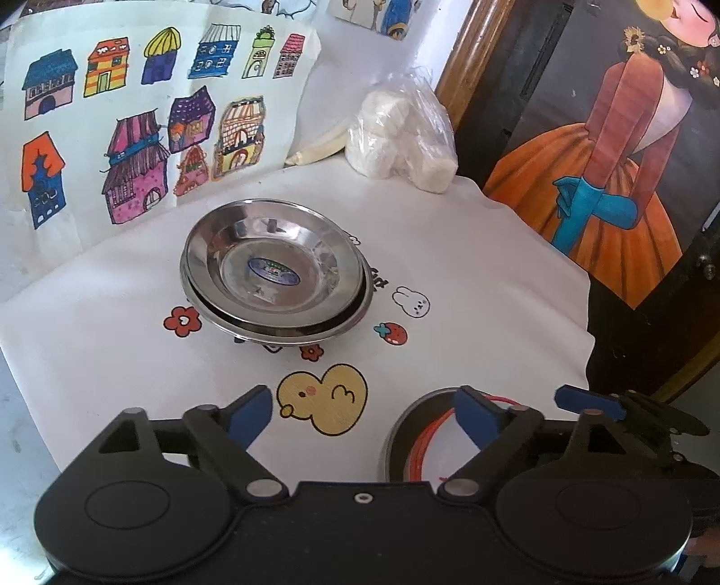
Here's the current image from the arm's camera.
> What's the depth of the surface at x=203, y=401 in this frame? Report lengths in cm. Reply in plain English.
About 20.8 centimeters.
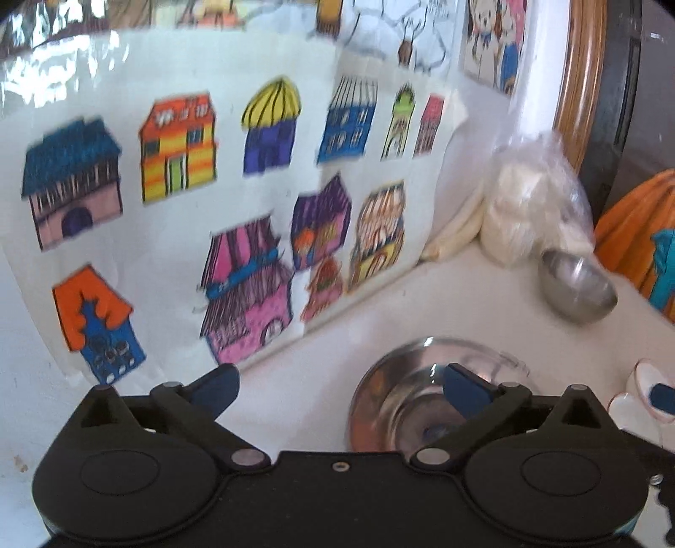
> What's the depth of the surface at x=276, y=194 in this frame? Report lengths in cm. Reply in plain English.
About 18.4 centimeters.
